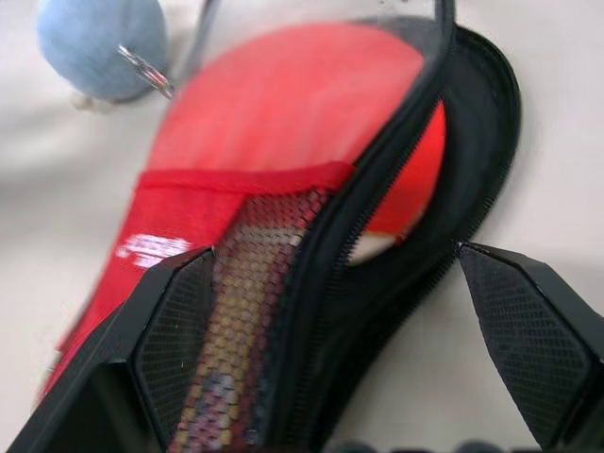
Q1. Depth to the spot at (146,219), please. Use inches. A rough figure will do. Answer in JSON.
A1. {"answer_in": 6}

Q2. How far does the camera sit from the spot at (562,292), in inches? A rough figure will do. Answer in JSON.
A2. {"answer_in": 3}

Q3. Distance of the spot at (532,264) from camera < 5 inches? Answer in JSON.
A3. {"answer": true}

